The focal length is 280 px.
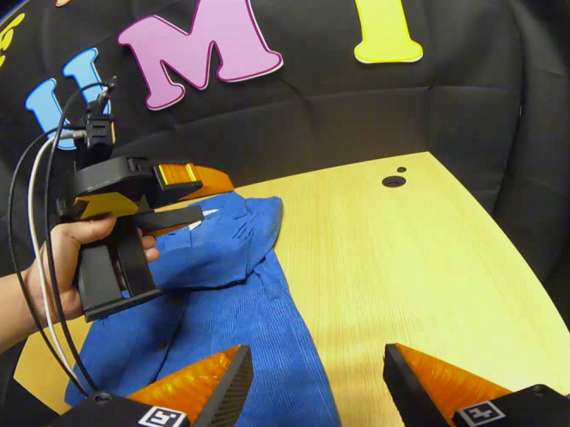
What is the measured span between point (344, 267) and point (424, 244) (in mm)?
140

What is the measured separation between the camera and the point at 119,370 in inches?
12.07

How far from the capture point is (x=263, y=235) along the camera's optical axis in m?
0.506

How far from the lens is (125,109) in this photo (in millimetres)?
605

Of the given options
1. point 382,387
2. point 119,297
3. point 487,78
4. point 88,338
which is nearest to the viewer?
point 119,297

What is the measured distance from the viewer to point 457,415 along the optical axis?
0.167ft

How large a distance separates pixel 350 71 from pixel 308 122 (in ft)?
0.591

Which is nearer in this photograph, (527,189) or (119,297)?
(119,297)

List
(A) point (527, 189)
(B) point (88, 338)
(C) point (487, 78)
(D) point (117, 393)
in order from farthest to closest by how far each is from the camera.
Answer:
1. (A) point (527, 189)
2. (C) point (487, 78)
3. (B) point (88, 338)
4. (D) point (117, 393)

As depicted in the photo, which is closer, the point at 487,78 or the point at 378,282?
the point at 378,282

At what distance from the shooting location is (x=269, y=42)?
19.79 inches

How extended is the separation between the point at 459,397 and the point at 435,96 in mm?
721

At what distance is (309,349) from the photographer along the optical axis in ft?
0.964

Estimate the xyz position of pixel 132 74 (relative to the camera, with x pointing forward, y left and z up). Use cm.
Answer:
(53.6, 39.1, 41.0)

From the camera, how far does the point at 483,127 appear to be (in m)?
0.588

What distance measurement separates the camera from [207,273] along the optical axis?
46.4 centimetres

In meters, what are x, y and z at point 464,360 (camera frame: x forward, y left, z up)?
(0.218, -0.202, -0.184)

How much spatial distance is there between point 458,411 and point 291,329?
11.55 inches

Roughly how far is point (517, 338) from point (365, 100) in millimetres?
625

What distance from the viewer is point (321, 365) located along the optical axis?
0.894 ft

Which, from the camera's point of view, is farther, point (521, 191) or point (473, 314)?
point (521, 191)

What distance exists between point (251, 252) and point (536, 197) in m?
0.792

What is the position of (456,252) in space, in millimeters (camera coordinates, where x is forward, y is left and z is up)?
(365, -267, -64)
